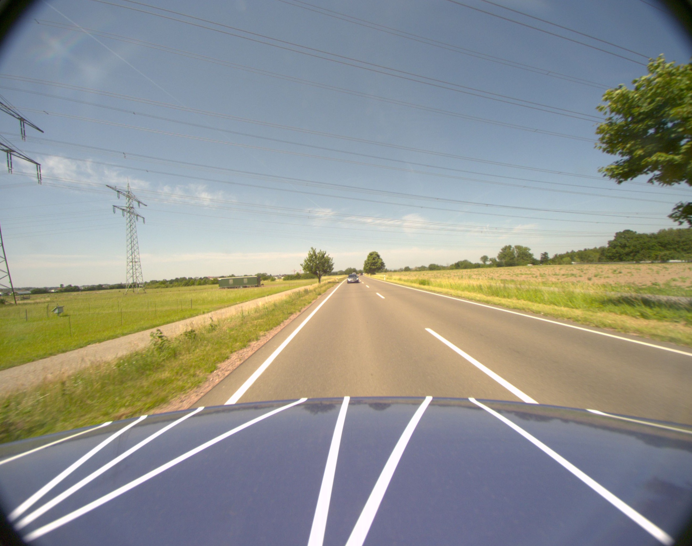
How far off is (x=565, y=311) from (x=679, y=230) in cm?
352

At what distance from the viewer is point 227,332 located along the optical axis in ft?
25.6

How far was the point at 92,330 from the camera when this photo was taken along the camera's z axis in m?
14.3

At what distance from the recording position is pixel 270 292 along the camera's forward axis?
38.3 metres

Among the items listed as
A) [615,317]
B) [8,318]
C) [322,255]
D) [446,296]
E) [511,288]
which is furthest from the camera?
[322,255]

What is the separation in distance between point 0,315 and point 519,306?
41589mm

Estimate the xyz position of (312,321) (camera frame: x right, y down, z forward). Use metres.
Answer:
(-1.25, 1.64, 8.78)

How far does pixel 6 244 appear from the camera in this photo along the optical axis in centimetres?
3849

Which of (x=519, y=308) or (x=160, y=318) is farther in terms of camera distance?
(x=160, y=318)

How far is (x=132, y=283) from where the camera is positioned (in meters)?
69.2

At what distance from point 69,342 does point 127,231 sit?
78175 millimetres

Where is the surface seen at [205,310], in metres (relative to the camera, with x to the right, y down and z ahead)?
(-12.12, 2.99, 20.69)

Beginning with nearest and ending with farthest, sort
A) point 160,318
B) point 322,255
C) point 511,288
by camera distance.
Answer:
point 511,288
point 160,318
point 322,255

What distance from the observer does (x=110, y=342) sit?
11.1m

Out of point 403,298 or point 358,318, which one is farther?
point 403,298

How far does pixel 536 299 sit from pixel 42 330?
1081 inches

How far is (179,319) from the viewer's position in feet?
54.0

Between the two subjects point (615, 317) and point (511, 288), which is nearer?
point (615, 317)

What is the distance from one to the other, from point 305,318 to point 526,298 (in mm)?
10208

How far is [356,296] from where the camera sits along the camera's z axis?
17350mm

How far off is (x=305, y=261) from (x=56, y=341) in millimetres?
30877

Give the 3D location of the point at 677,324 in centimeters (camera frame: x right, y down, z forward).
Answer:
(816, 120, 600)

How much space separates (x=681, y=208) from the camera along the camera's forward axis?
667 centimetres
